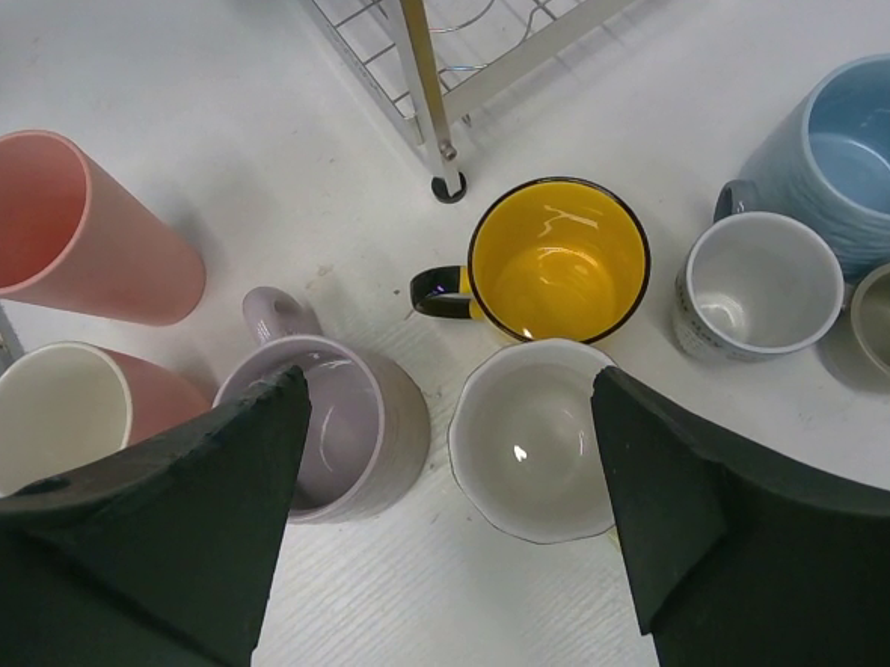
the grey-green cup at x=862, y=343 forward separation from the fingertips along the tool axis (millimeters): 90
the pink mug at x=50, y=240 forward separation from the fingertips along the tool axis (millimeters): 167
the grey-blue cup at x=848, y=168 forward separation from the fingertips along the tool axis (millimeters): 211
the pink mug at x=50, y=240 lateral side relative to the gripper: left
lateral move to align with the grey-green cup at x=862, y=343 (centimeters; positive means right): 20.3
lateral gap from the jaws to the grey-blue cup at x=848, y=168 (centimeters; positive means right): 24.0
